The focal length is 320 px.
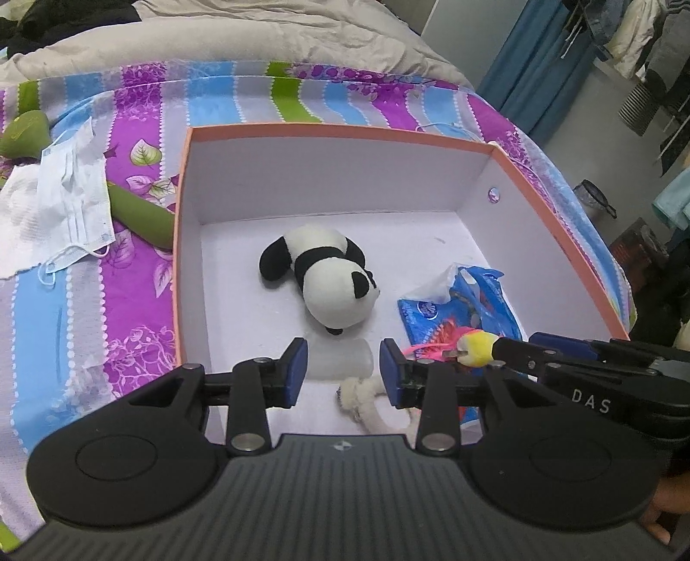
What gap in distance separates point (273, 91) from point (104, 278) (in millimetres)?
389

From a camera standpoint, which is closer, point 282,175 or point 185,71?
point 282,175

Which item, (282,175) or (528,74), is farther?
(528,74)

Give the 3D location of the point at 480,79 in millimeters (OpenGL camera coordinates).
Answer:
(986, 1390, -1898)

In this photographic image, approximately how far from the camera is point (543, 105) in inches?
63.97

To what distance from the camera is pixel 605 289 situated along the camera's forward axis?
0.419 metres

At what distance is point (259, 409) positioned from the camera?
73mm

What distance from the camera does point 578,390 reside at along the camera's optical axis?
0.110m

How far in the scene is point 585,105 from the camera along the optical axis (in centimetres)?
146.1

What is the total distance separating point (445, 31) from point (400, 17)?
11.10 inches

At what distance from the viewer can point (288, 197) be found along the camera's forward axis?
317 mm

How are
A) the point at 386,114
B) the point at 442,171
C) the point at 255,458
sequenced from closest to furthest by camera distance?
the point at 255,458, the point at 442,171, the point at 386,114

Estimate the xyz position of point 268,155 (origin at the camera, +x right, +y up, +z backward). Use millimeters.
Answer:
(-67, 102, -268)

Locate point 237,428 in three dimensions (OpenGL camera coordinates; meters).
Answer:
(-0.024, -0.036, -0.064)

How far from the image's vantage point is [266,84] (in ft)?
1.491

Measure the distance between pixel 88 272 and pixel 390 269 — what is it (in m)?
0.314

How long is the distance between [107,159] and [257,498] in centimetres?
42.9

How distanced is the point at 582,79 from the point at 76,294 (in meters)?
2.471

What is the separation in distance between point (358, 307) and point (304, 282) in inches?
1.84

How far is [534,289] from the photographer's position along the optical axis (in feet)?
1.045

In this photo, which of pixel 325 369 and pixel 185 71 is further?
pixel 185 71

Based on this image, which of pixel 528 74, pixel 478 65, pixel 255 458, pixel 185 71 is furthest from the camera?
pixel 478 65

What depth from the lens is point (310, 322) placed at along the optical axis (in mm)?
280
